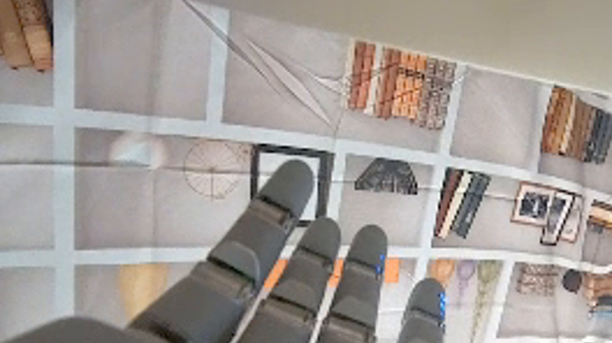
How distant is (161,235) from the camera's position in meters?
0.635

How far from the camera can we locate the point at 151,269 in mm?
637

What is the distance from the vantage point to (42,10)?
554mm

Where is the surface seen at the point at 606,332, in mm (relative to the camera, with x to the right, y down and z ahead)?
(714, 347, 1104)

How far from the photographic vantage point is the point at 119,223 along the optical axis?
614 millimetres

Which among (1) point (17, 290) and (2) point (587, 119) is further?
(2) point (587, 119)

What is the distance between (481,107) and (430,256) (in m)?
0.230

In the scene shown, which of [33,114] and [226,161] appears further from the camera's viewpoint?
[226,161]

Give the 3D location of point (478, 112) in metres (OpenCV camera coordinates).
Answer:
(0.275, -0.083, 0.816)

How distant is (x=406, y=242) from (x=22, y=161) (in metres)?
0.507

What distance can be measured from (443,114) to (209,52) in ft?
1.154

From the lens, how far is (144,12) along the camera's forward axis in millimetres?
594

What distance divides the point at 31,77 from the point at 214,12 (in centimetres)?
19.3

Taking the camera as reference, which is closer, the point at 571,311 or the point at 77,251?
the point at 77,251

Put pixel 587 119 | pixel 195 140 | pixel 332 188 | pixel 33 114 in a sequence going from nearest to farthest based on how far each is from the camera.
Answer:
pixel 33 114 → pixel 195 140 → pixel 332 188 → pixel 587 119

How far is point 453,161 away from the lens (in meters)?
0.807

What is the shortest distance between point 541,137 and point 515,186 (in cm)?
9.1

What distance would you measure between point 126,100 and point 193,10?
4.55 inches

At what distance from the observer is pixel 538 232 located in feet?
3.059

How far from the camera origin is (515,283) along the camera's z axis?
0.930m

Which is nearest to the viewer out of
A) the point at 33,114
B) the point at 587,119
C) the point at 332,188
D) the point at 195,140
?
the point at 33,114

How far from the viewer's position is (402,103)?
748 millimetres

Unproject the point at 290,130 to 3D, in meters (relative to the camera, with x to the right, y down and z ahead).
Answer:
(-0.015, -0.043, 0.682)
